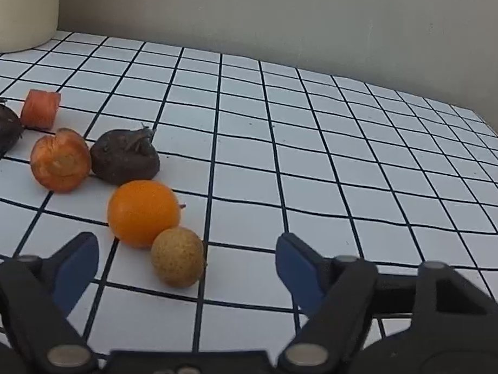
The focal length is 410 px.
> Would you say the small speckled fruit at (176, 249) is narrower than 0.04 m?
yes
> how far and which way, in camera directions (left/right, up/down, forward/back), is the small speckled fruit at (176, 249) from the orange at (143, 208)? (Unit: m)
0.017 right, then 0.017 down, then 0.016 back
